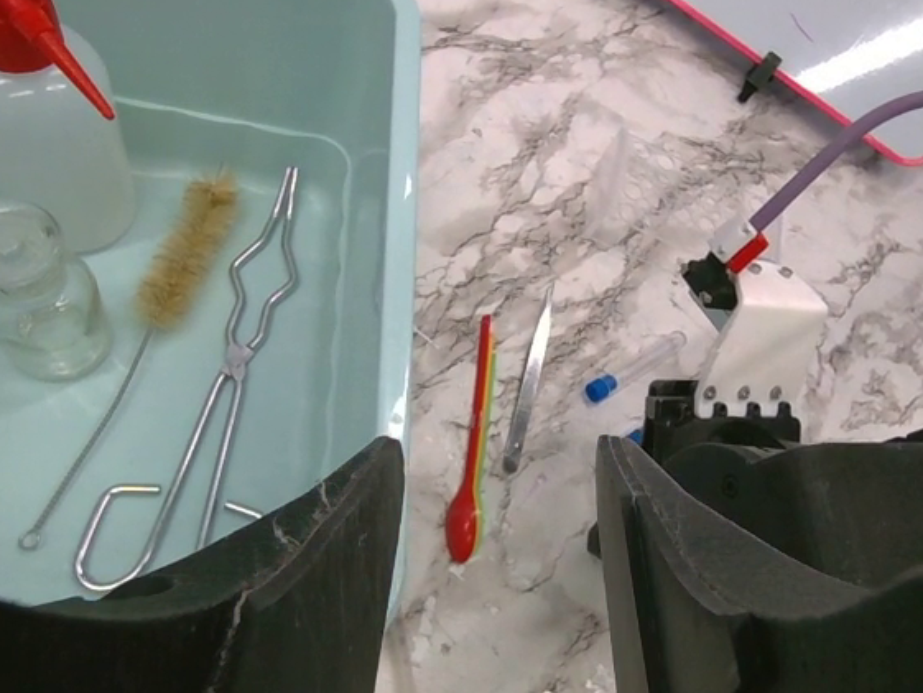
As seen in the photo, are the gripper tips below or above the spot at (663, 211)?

The gripper tips appear below the spot at (663, 211) in the photo.

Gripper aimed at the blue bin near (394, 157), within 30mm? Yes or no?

no

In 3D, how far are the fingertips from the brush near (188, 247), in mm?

The gap between the jaw tips and the brush near (188, 247) is about 285mm.

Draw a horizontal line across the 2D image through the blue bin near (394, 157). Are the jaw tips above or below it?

In the 2D image, the jaw tips are below the blue bin near (394, 157).

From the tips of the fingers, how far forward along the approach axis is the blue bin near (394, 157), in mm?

Measured along the approach axis, the fingertips are short of the blue bin near (394, 157) by 156mm.

